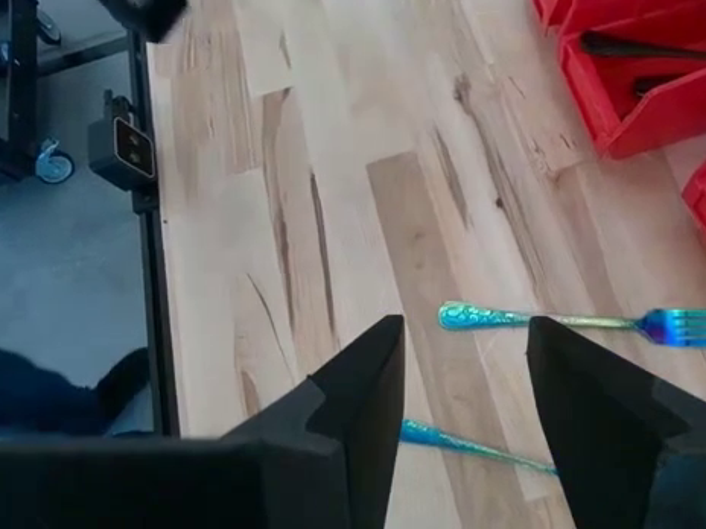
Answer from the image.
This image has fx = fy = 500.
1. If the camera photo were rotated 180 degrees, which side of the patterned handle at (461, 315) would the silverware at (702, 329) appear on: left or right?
Left.
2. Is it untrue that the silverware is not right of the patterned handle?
Yes.
